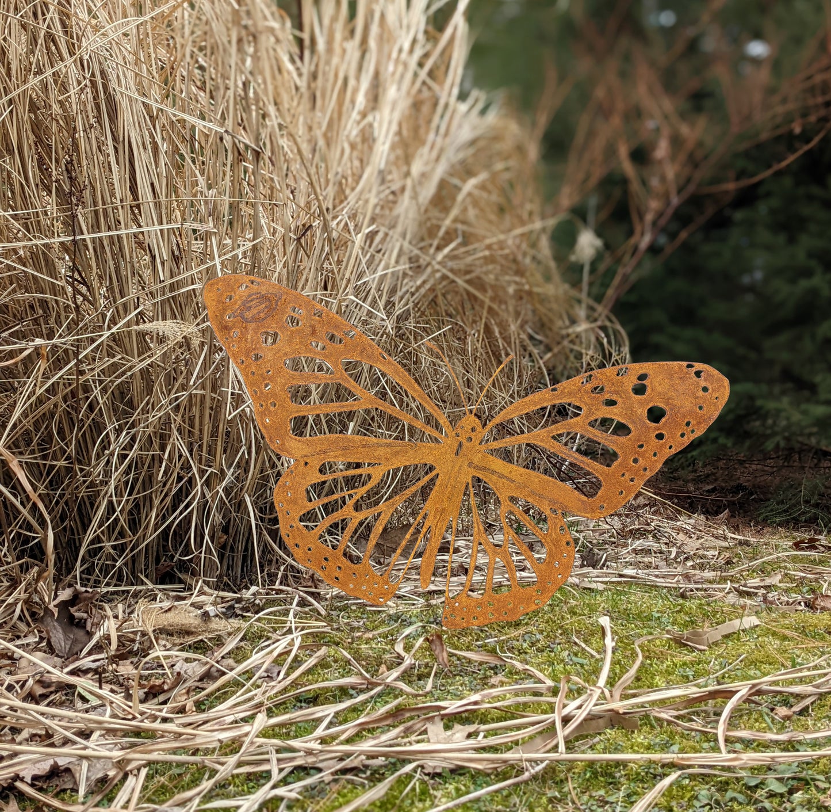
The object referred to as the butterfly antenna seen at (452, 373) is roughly 7.0cm long.
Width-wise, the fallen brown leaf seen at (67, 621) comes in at 4.1cm.
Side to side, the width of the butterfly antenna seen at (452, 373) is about 0.3cm.
